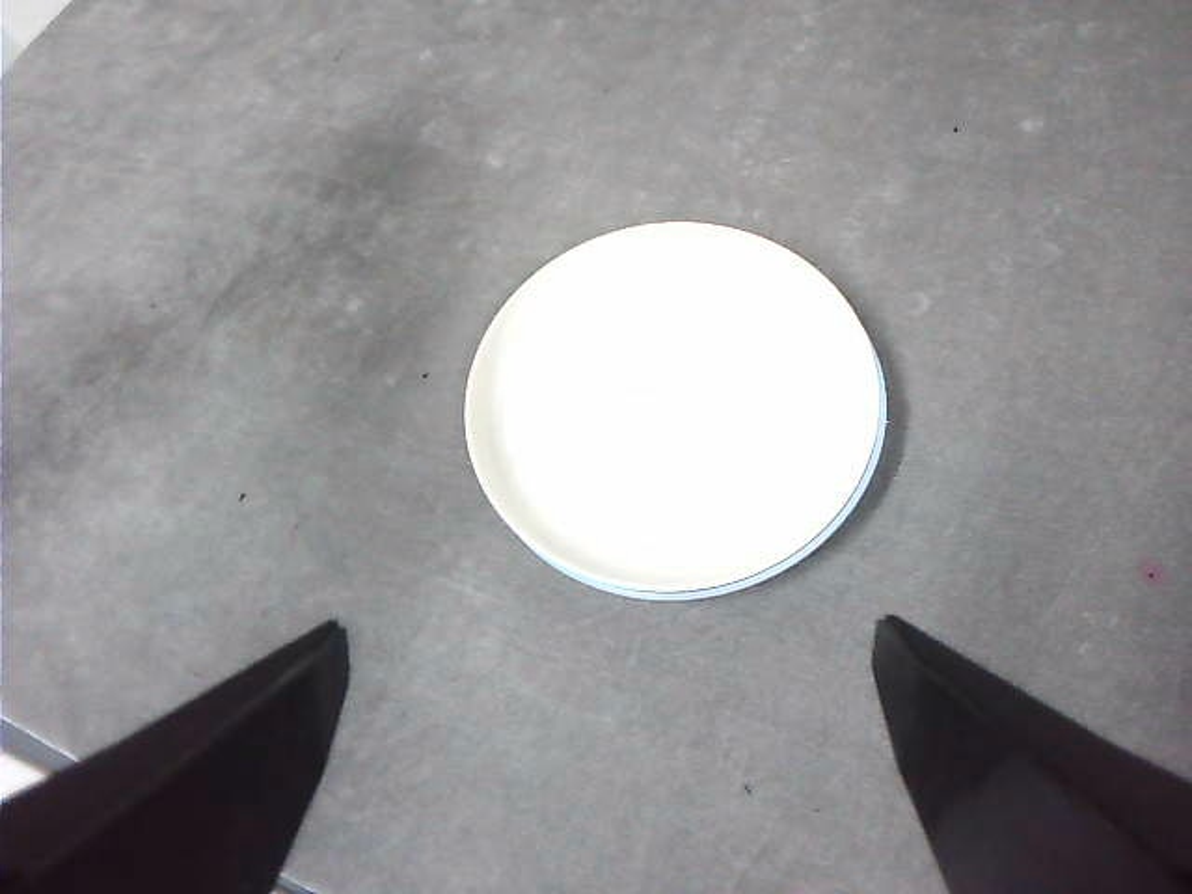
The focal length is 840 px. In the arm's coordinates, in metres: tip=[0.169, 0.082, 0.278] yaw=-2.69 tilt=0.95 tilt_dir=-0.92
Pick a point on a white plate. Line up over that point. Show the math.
White plate: pixel (671, 401)
Where the gripper would land: (778, 852)
Error right in the picture ≈ -0.034 m
Error up in the picture ≈ 0.212 m
Picture right, in the arm's axes = (cos(yaw), sin(yaw)) = (cos(-2.69), sin(-2.69)) = (-0.900, -0.436)
Picture up, in the arm's axes = (-sin(yaw), cos(yaw)) = (0.436, -0.900)
Move = error right × picture right + error up × picture up = -0.034 × (-0.900, -0.436) + 0.212 × (0.436, -0.900) = (0.123, -0.176) m
New position = tip + move = (0.169, 0.082) + (0.123, -0.176) = (0.292, -0.094) m
Length of the move = √(0.123² + (-0.176)²) = 0.215 m
Lined up before the move (within 0.02 m)? 0.215 ≥ 0.02, so no
